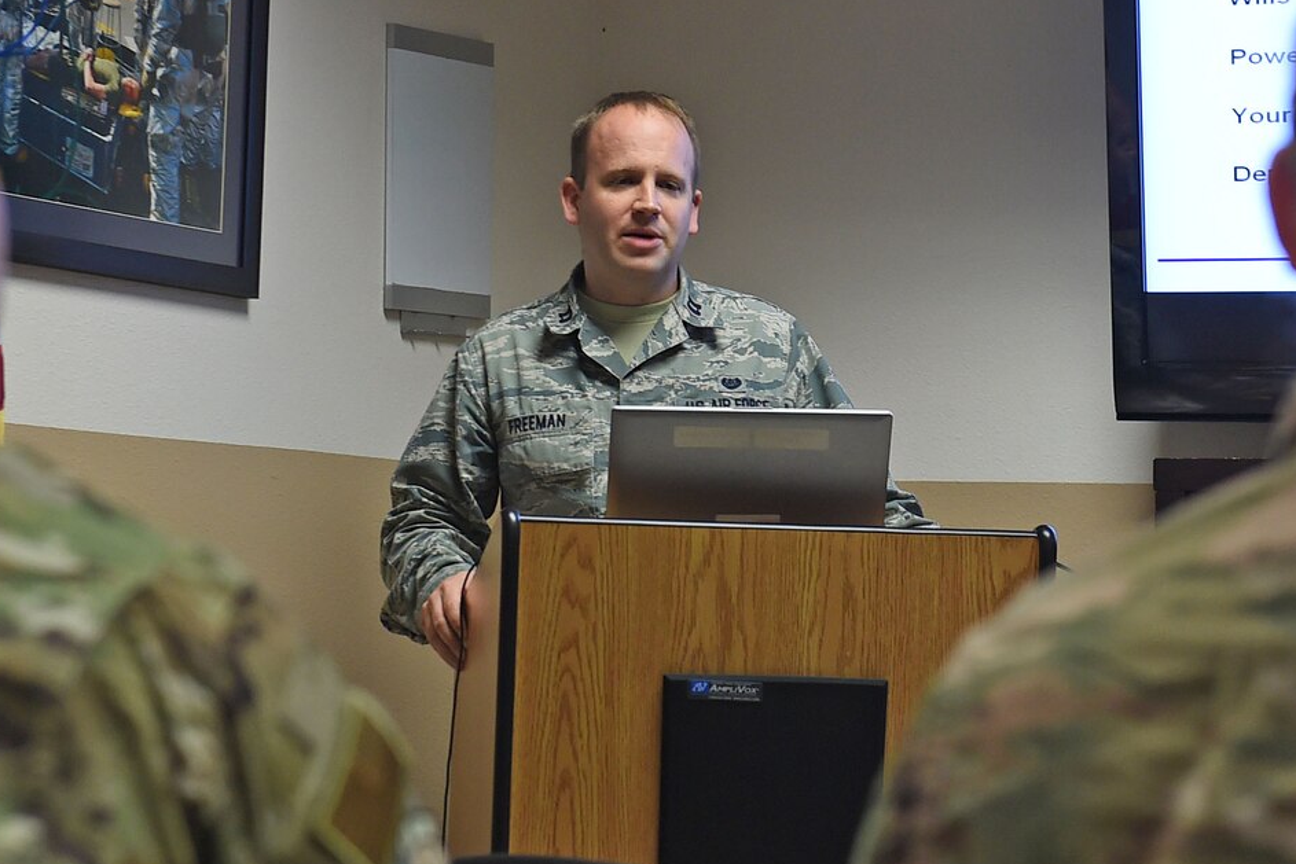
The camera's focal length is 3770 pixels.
Checking: how far is pixel 753,611 from the laptop computer at 749,466 (centimeters)? -> My estimate is 22 centimetres.
How much is the distance from pixel 298,763 to pixel 1183,622 (centimeters)? -> ~65 centimetres
Depth reading at the laptop computer at 749,466 (centimeters)? -> Roughly 457 centimetres.
